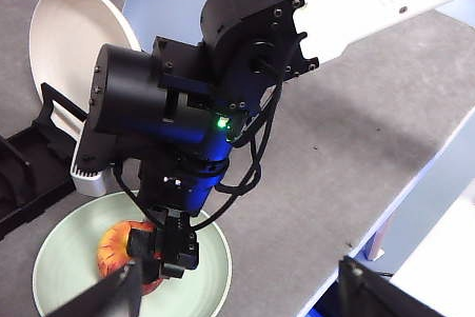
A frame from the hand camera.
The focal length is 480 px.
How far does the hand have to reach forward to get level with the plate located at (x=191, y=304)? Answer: 30.6 centimeters.
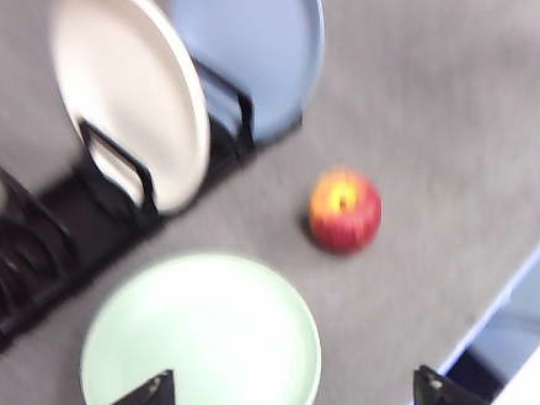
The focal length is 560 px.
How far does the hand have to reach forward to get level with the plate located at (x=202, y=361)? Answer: 32.4 centimeters.
